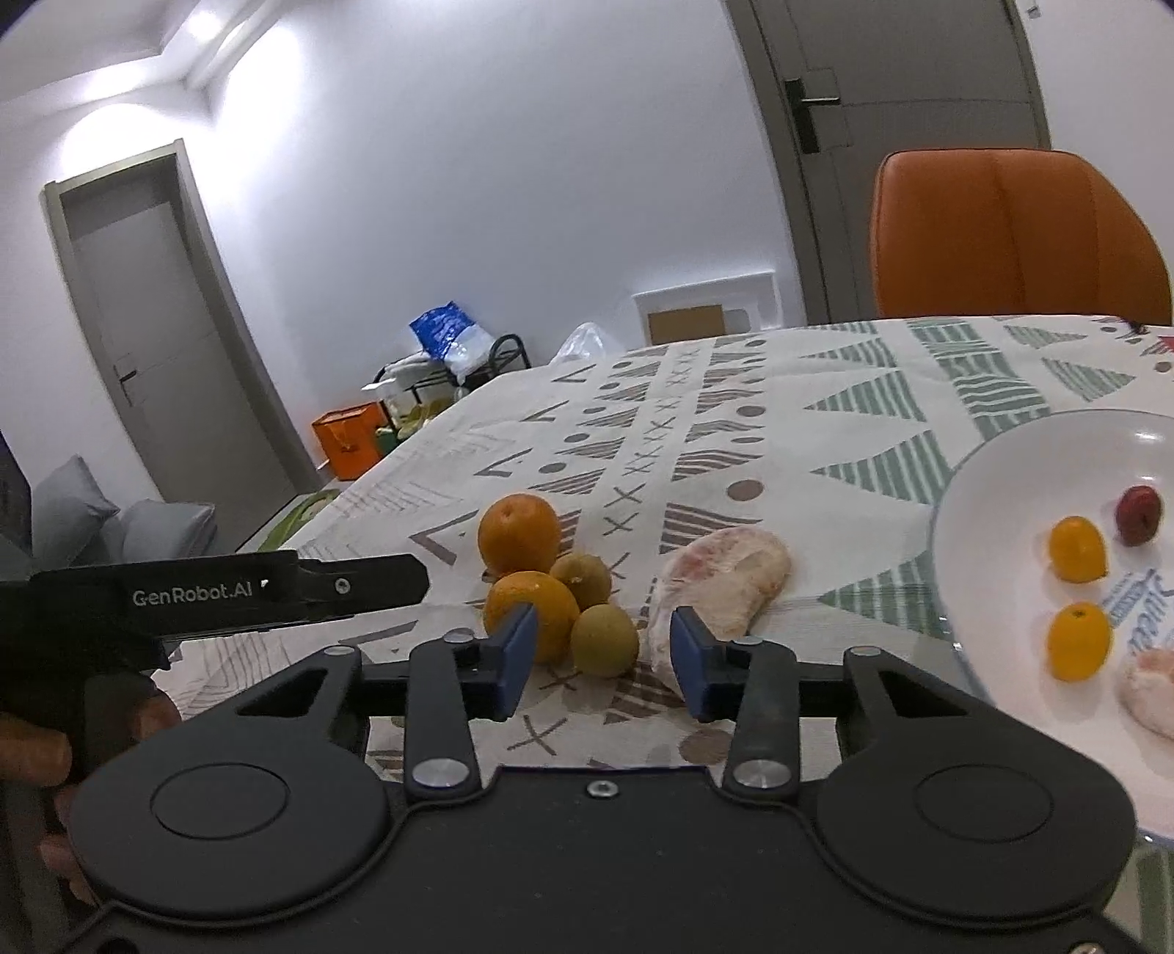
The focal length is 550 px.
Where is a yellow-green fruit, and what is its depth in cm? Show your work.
Position in the image: (605, 643)
Endpoints: (604, 604), (604, 676)
Size in the image = 676 - 604 = 72 px
True size ~ 2.7 cm
Distance from the camera = focal length * true size / size in the image = 550 * 2.7 / 72 = 20.6 cm
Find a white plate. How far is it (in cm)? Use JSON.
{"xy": [1000, 594], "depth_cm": 15.1}
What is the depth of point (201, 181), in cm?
174.7
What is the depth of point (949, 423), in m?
0.261
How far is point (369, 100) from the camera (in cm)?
152.6
